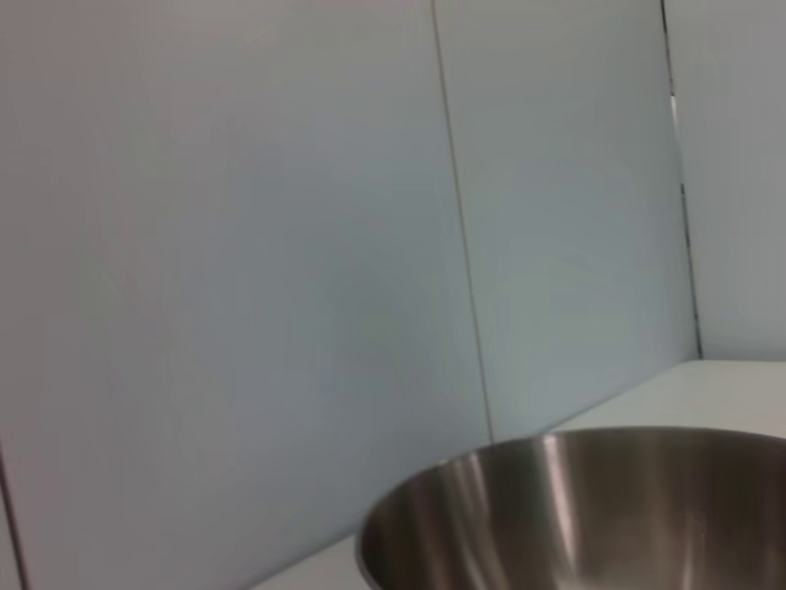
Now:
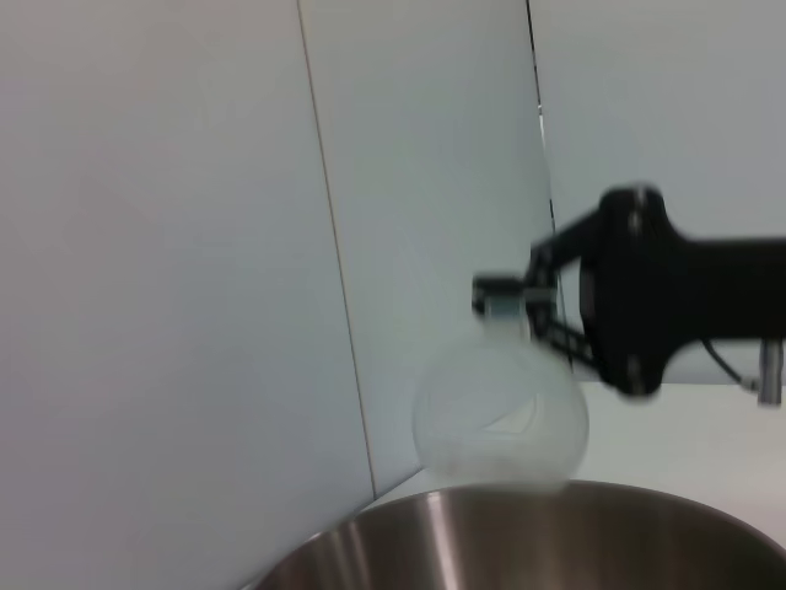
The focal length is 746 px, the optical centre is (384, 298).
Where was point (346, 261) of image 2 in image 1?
[472, 235]
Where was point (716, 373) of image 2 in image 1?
out of view
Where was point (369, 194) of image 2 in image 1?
[494, 173]
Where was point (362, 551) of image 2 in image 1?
[482, 479]
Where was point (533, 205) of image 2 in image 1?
[662, 186]
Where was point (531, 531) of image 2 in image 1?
[641, 472]
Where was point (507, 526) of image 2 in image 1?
[619, 467]
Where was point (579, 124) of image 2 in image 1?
[711, 104]
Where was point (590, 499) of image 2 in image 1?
[699, 444]
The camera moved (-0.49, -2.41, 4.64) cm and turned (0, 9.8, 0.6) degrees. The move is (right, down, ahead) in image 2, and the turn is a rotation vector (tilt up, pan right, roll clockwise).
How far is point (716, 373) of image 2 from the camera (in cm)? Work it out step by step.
Same point in image 1: out of view, so can't triangulate
Depth by eye ≈ 80.3 cm
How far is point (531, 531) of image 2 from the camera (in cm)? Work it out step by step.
Same point in image 1: (641, 472)
Lens distortion: small
Without the rotation = (641, 472) rotated by (0, -9.8, -0.6) degrees = (507, 463)
Disparity in y = 463 - 531 = -68 px
Pixels from centre = 463 - 298 = 165 px
Depth = (focal length × move down - pixels from centre × move ahead) / disparity = (746 × (-2.41) - 165 × 4.64) / (-68) = (-1797.86 - 765.6) / (-68) = -2563.46 / (-68) = 37.7 cm
